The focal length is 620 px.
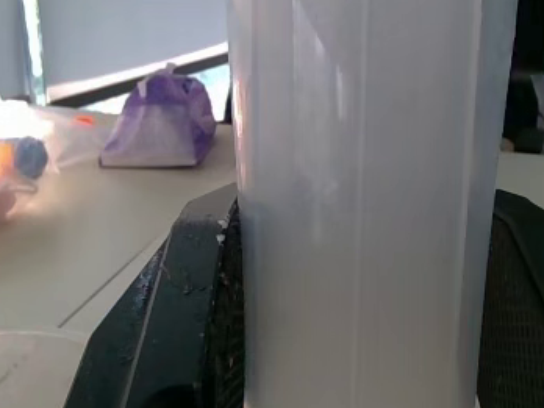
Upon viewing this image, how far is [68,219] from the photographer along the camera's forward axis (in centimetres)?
53.3

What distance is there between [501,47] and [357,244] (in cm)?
2.9

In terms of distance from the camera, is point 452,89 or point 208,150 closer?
point 452,89

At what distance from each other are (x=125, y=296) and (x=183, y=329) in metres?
0.01

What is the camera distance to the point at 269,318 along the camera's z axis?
0.276ft

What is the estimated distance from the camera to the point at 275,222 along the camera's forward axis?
7.9cm

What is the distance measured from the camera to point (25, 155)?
516 millimetres

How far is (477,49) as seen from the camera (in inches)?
2.67

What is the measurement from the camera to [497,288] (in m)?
0.08

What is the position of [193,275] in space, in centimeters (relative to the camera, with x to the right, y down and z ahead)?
(-0.9, 0.8, 7.4)

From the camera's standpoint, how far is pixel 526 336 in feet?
0.23

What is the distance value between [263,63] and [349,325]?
0.03 m

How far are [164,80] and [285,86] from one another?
1.987ft

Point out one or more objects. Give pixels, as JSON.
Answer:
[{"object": "clear barrel", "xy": [365, 166]}]

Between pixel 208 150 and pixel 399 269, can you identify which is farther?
pixel 208 150

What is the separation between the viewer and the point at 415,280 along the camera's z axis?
0.08 metres

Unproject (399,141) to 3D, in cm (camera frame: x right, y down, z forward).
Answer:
(1.4, -0.7, 7.0)
